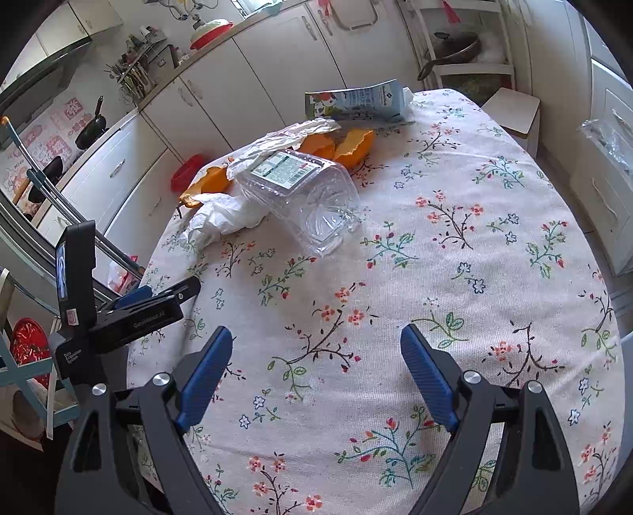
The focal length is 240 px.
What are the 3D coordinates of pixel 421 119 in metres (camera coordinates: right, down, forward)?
(0.128, -0.178, 0.238)

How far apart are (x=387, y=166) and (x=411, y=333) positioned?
17.0 cm

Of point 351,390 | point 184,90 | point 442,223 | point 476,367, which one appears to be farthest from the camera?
point 184,90

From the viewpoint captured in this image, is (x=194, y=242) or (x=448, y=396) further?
(x=194, y=242)

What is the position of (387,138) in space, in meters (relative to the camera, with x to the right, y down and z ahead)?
(0.080, -0.144, 0.240)

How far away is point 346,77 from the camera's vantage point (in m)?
0.880

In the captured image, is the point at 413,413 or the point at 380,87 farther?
the point at 380,87

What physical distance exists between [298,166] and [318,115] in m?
0.159

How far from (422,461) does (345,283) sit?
12.1 cm

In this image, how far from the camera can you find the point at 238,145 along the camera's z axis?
4.073 feet

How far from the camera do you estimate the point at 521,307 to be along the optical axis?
0.100 m

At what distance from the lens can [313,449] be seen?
0.107 metres

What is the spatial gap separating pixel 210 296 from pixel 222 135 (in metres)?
1.312

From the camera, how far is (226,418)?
0.448 feet

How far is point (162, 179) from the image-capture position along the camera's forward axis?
116.6 centimetres

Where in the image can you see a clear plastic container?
[305, 194]

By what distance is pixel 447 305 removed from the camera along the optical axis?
12.4 cm

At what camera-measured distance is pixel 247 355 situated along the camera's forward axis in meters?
0.161
